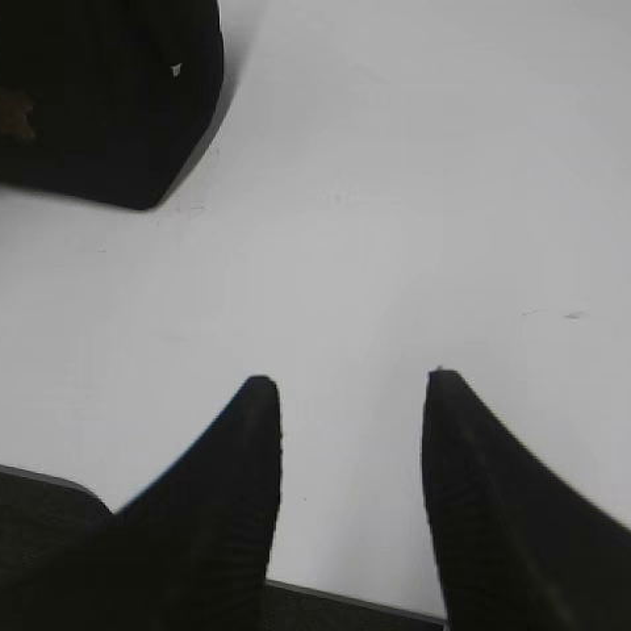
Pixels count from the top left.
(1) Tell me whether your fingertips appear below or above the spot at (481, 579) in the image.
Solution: above
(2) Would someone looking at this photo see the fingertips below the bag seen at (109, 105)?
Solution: yes
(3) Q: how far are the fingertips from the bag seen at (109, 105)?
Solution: 307 millimetres
